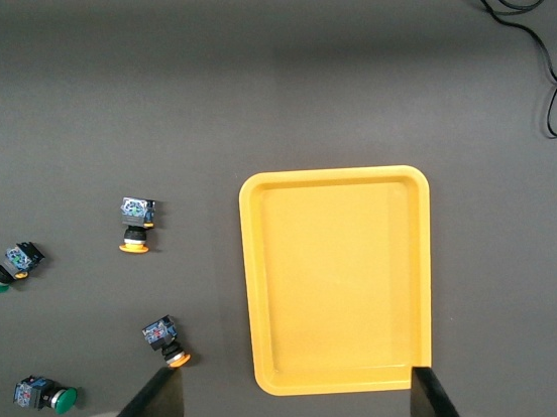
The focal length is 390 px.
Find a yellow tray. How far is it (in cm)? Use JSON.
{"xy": [337, 279], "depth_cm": 59.1}
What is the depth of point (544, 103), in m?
0.551
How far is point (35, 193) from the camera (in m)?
0.581
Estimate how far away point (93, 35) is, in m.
0.546
